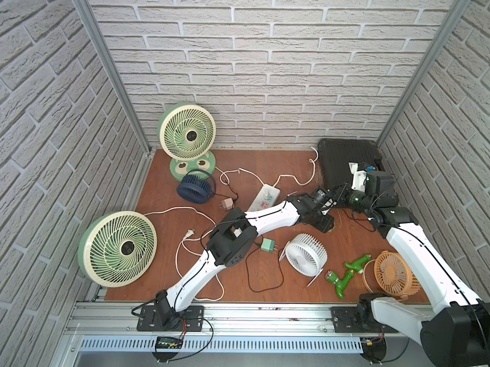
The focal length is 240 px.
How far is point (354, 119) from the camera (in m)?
1.129
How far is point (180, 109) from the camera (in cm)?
89.4
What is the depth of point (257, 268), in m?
0.856
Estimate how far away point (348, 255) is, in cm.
89.3
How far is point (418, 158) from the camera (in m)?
0.954
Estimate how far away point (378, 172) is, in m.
0.646
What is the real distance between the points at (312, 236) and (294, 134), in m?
0.567
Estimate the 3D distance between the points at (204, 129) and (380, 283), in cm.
84.3
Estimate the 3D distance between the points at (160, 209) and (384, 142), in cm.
110.2
